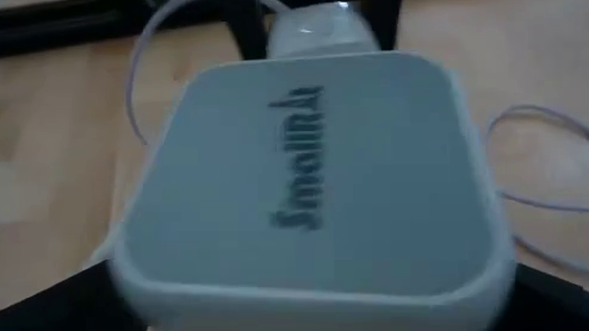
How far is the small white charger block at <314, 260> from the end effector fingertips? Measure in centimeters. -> 4.8 cm
